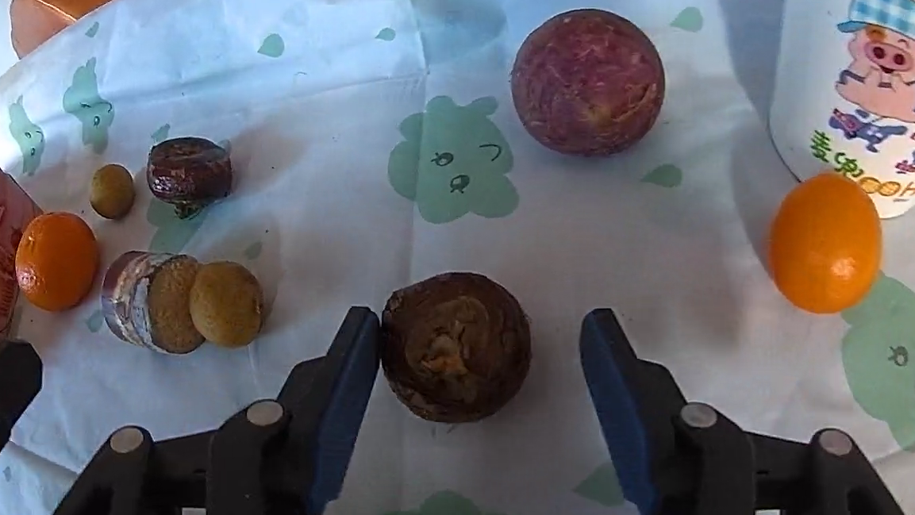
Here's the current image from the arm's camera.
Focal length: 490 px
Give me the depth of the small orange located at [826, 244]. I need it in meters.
Maybe 0.10 m.
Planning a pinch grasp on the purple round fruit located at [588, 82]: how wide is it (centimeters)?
roughly 5 cm
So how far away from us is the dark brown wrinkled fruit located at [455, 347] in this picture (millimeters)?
It's 109 mm away.
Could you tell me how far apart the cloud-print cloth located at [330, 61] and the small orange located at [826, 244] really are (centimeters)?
About 21 cm, straight-line.
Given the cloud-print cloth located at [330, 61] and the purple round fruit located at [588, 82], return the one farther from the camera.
Farther: the cloud-print cloth
